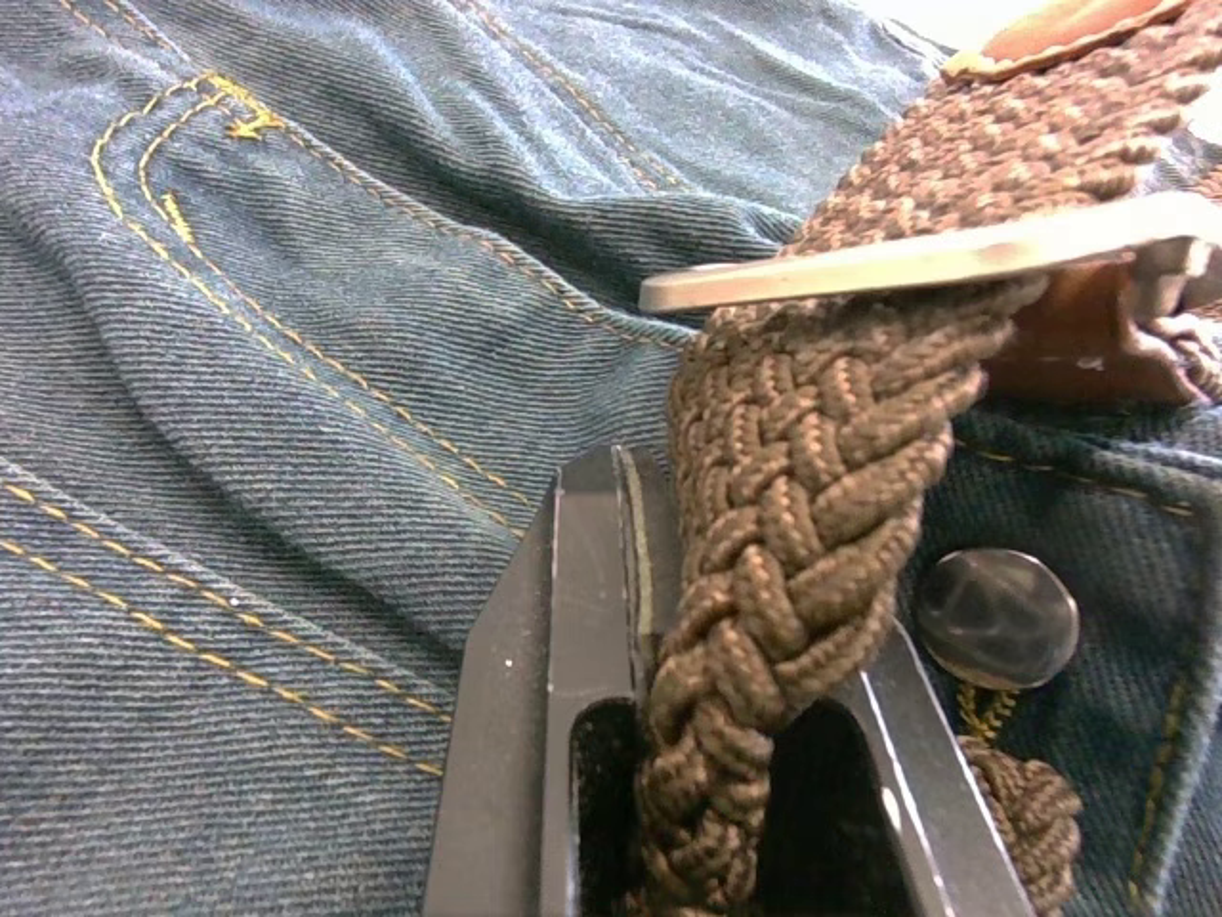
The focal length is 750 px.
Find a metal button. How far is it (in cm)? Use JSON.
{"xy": [995, 612], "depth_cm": 8.4}
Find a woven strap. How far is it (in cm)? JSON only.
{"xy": [812, 409], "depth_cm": 5.8}
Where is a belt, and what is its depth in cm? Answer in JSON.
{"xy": [1041, 281], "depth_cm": 5.5}
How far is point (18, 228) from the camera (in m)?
0.106
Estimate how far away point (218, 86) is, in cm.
13.3
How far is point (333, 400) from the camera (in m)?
0.099
